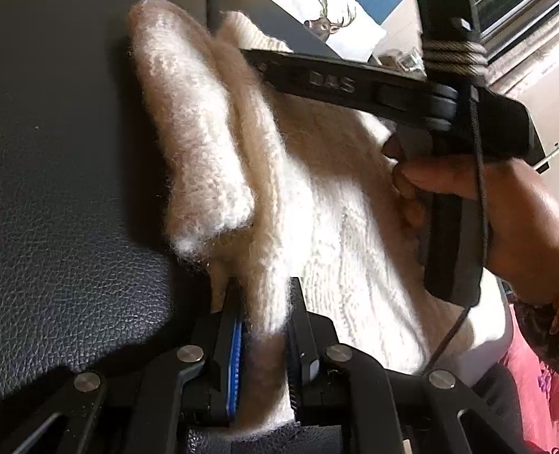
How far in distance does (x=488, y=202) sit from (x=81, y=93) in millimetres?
196

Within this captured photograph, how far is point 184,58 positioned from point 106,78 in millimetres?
41

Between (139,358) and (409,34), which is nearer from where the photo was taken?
(139,358)

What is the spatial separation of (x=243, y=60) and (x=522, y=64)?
6.652 feet

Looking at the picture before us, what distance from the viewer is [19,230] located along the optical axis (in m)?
0.081

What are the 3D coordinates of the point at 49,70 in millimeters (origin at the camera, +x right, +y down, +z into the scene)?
(-101, -68, 111)

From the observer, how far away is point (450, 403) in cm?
5.9

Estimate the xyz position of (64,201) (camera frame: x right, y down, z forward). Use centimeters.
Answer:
(-7.2, -0.7, 9.7)

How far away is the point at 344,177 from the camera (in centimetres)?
17.9

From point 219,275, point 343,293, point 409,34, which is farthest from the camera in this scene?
point 409,34

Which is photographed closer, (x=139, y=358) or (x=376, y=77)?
(x=139, y=358)

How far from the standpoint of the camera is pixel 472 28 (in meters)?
0.108

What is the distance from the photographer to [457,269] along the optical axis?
0.170m

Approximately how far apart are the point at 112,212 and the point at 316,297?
3.33 inches

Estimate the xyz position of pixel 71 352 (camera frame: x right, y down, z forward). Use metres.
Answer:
(-0.058, 0.037, 0.078)

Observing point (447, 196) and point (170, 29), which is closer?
point (170, 29)

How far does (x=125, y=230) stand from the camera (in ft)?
0.361

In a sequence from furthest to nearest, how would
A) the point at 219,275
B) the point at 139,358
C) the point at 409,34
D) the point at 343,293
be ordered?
1. the point at 409,34
2. the point at 343,293
3. the point at 219,275
4. the point at 139,358

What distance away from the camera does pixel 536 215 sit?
0.433ft

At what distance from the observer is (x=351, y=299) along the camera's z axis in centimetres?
14.8

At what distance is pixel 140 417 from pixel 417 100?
0.135 metres

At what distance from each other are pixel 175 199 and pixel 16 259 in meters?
0.058

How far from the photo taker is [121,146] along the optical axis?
0.125m
